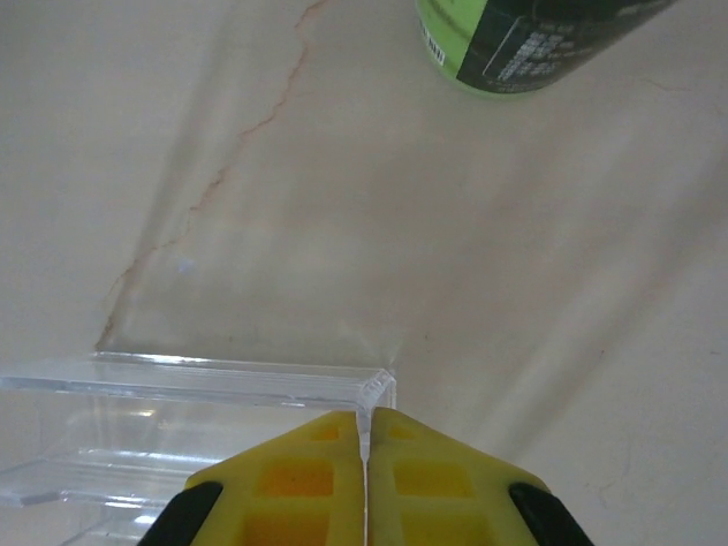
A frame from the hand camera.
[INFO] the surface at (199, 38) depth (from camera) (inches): 5.2
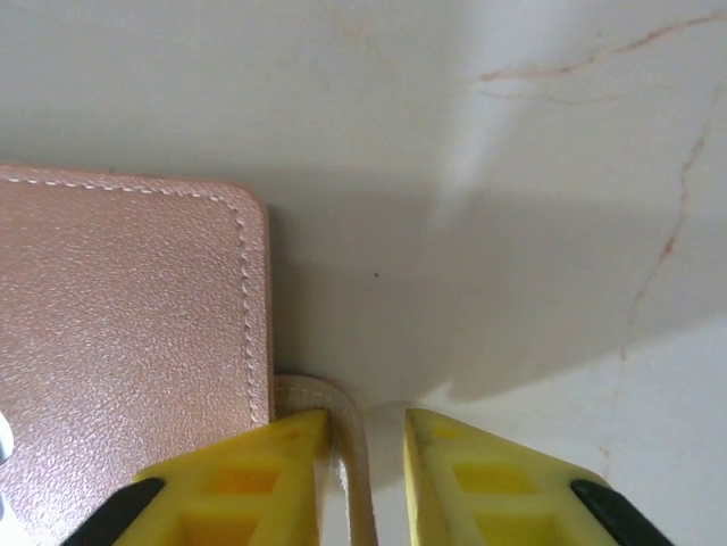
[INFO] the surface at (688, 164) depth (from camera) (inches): 2.8
